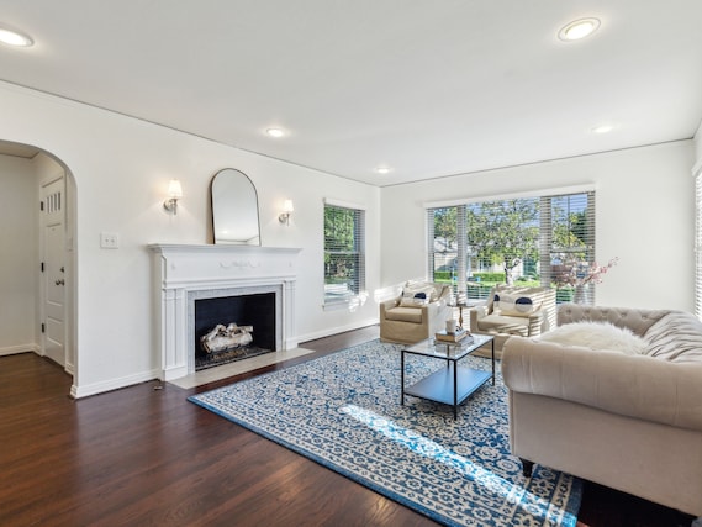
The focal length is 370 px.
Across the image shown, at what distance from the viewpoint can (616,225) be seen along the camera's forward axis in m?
4.52

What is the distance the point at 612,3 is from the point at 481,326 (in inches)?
127

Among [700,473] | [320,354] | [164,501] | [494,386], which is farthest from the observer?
[320,354]

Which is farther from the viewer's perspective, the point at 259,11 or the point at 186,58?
the point at 186,58

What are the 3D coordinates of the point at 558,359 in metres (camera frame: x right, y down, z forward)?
(0.96, 0.45, 1.71)

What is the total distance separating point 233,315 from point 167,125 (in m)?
2.29

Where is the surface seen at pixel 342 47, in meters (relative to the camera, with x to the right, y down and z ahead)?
(-0.05, -1.35, 2.32)

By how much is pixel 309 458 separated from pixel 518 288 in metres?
3.60

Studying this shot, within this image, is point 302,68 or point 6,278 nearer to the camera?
point 302,68

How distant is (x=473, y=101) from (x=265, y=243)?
290cm

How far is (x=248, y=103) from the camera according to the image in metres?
3.15

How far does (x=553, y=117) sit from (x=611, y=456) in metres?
2.93

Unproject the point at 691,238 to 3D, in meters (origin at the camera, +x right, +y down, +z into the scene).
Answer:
(3.79, -0.27, 4.09)

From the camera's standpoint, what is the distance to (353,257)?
628cm

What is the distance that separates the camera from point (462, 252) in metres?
5.81

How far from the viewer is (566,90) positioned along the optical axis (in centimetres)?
288

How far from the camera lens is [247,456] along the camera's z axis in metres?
2.23

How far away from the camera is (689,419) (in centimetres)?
143

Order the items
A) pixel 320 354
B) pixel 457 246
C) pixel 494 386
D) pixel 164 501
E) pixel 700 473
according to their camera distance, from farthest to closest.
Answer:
pixel 457 246
pixel 320 354
pixel 494 386
pixel 164 501
pixel 700 473

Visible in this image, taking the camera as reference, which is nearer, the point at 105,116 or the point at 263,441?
the point at 263,441

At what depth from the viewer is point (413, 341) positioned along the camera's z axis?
474 centimetres

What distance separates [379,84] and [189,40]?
1.31 metres

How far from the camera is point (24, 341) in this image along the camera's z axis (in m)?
4.77
